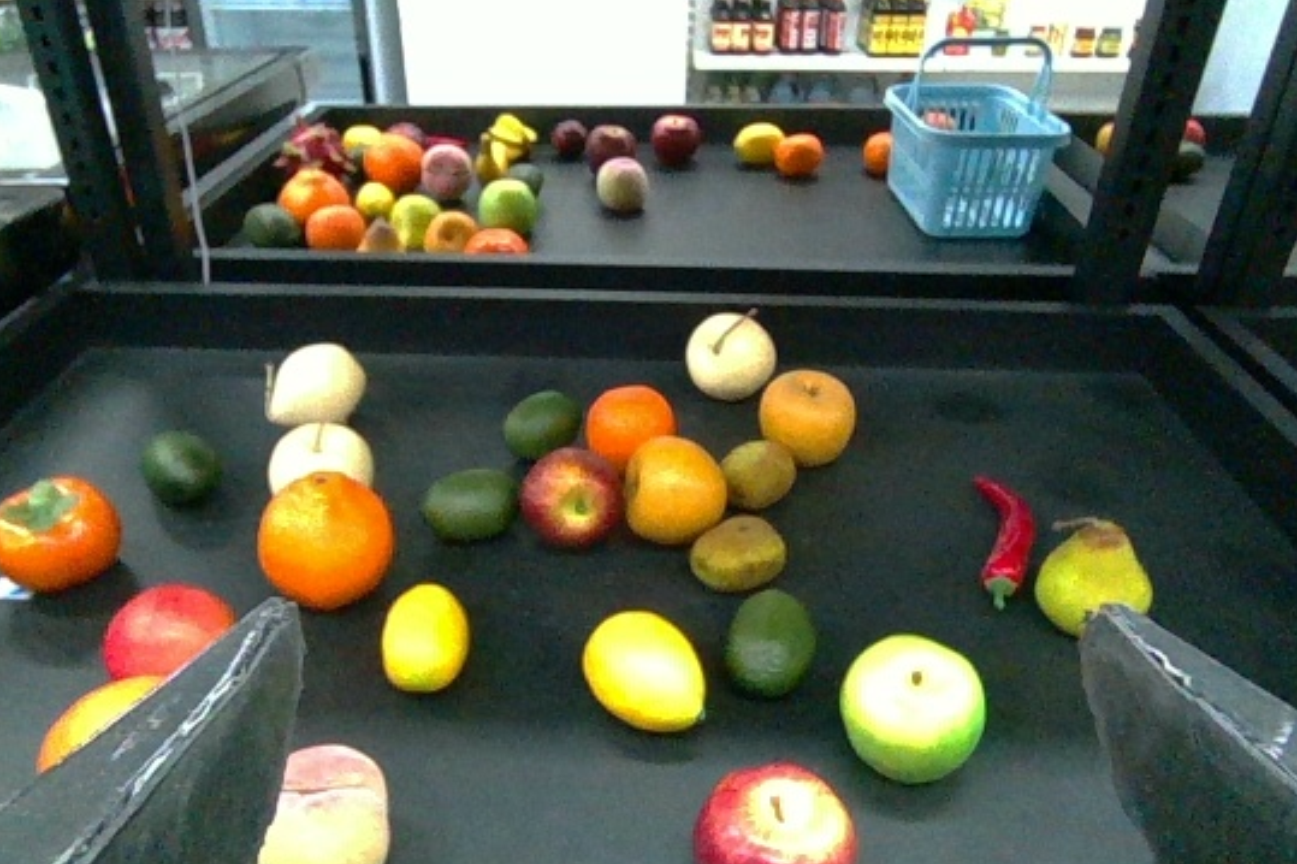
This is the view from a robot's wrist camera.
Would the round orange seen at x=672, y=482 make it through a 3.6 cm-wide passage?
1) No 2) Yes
1
